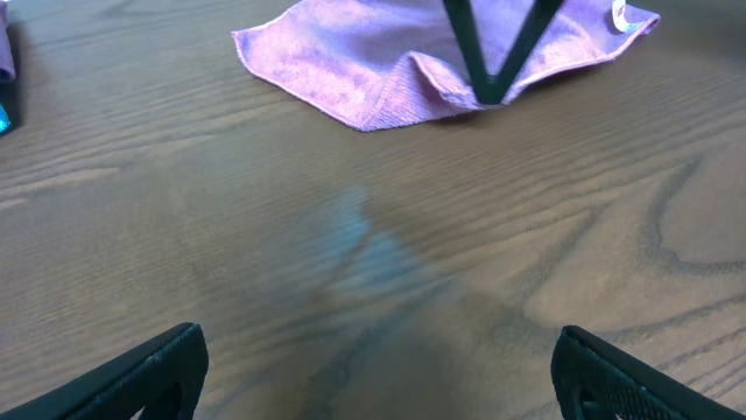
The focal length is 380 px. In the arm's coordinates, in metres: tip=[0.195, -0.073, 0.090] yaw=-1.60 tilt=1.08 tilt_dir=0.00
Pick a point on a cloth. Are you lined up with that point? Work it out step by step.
Cloth: pixel (361, 56)
Where the gripper would land if lowered vertically: (383, 407)
Error right in the image ≈ -0.017 m
Error up in the image ≈ 0.275 m
Image right, in the arm's axes = (cos(yaw), sin(yaw)) = (cos(-1.60), sin(-1.60)) = (-0.029, -1.000)
Image up, in the arm's axes = (-sin(yaw), cos(yaw)) = (1.000, -0.029)
Move = error right × image right + error up × image up = -0.017 × (-0.029, -1.000) + 0.275 × (1.000, -0.029) = (0.275, 0.009) m
New position = tip + move = (0.195, -0.073) + (0.275, 0.009) = (0.470, -0.064) m
Distance to move = √(0.275² + 0.009²) = 0.275 m
Lined up (within 0.02 m)? 0.275 ≥ 0.02, so no
